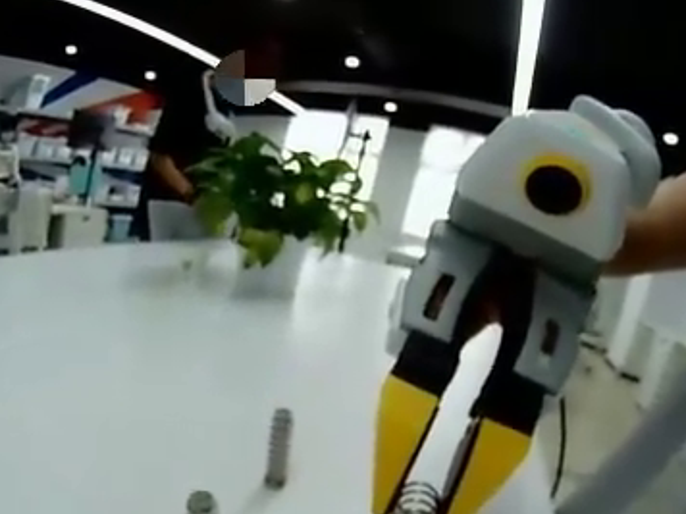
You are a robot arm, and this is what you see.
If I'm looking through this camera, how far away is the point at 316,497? ~24.4 cm
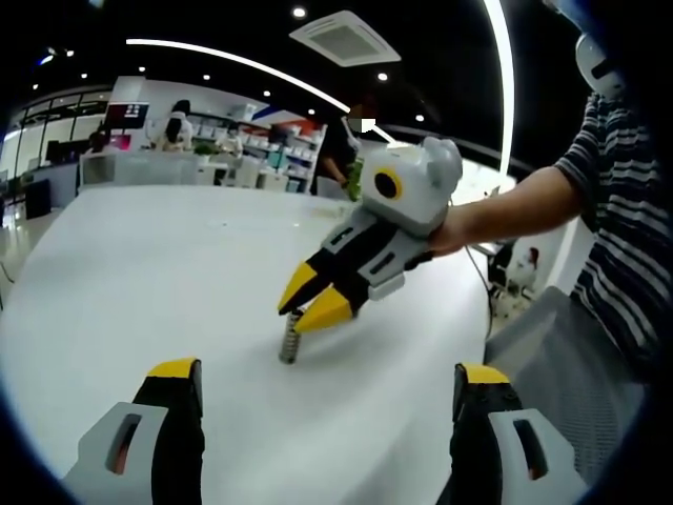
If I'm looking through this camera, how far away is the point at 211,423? ~11.5 cm
